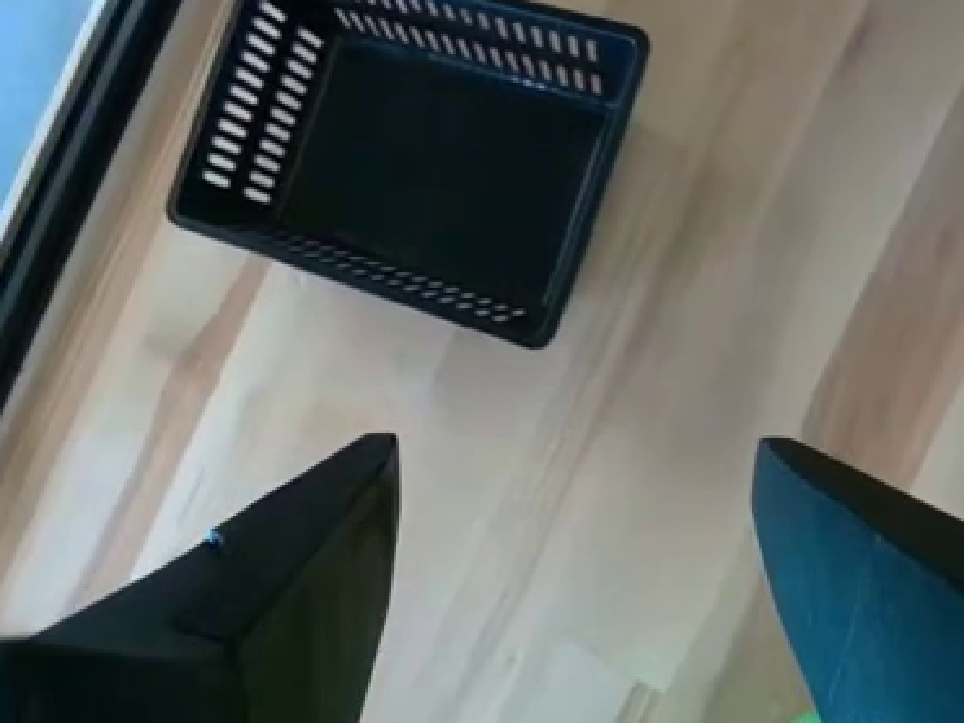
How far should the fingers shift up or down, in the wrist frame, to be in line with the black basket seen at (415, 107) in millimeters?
up by 23 mm

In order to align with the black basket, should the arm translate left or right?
left

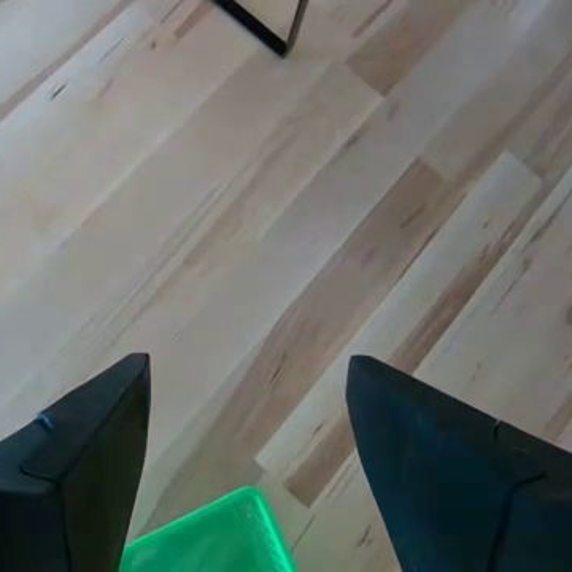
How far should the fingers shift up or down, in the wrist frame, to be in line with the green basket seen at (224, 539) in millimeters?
down by 187 mm

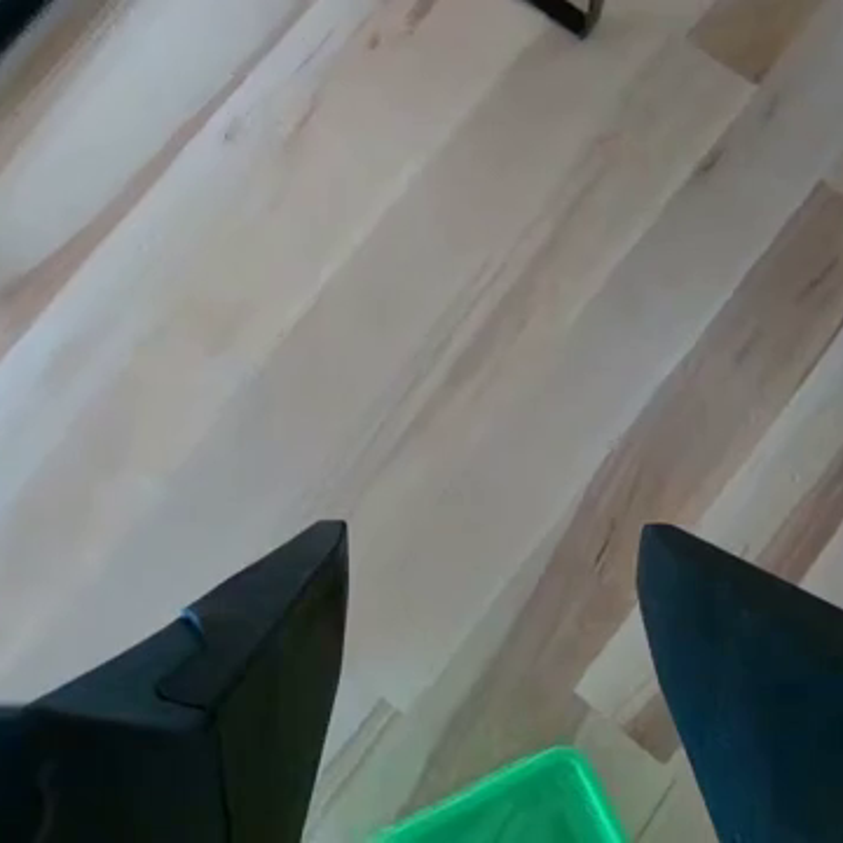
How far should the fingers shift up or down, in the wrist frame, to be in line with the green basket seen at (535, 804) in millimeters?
down by 175 mm

